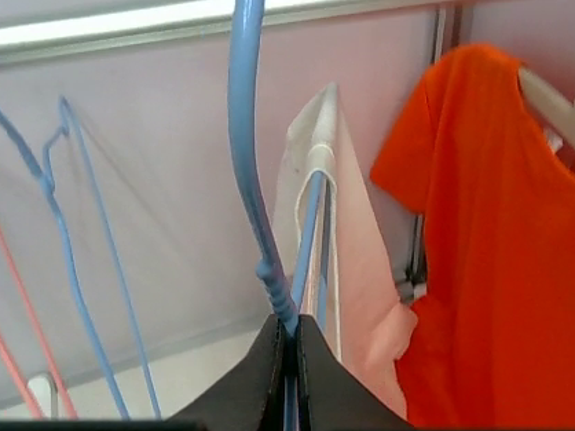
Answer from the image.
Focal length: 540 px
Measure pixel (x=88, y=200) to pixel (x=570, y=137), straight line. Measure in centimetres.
about 43.7 centimetres

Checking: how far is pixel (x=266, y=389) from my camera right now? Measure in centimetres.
about 8.9 centimetres

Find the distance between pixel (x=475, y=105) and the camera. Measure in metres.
about 0.428 metres

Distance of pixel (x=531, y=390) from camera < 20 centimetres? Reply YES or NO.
NO

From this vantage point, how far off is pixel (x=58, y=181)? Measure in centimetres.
about 52.5 centimetres

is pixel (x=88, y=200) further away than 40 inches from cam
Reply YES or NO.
NO

